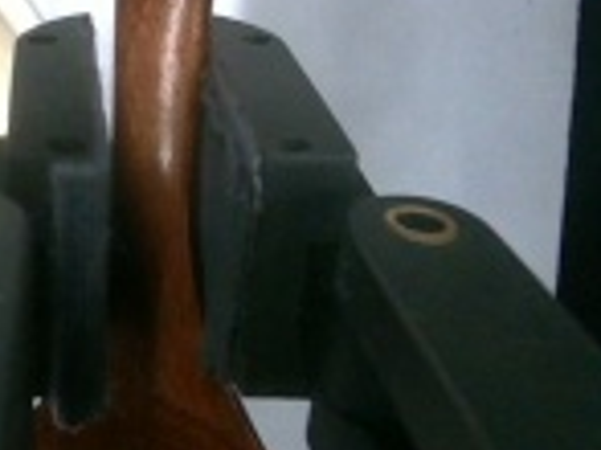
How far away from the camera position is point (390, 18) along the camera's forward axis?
0.196m

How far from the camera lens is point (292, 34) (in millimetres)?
191

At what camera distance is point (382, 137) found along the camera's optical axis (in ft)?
0.630

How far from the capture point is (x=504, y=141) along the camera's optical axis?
0.198 m

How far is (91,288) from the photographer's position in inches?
3.15

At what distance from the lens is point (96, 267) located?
3.13 inches

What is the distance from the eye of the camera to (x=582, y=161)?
28.7 centimetres

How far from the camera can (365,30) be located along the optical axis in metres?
0.195

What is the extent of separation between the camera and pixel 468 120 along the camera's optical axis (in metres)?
0.197

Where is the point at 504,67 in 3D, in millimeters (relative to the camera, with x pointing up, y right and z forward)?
(33, 41, 200)
